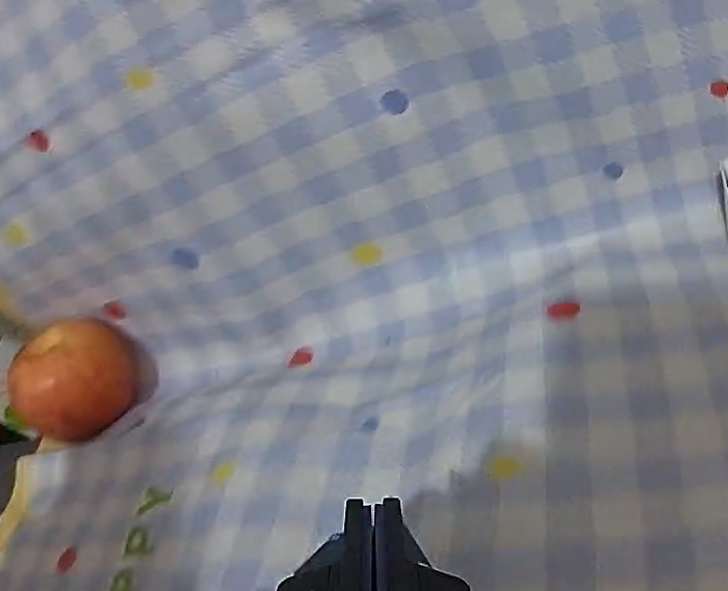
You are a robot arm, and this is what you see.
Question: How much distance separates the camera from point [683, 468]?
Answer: It's roughly 18.5 centimetres from the lens.

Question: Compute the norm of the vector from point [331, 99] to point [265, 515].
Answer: Looks like 17.8 centimetres.

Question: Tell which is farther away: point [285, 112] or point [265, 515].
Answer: Probably point [285, 112].

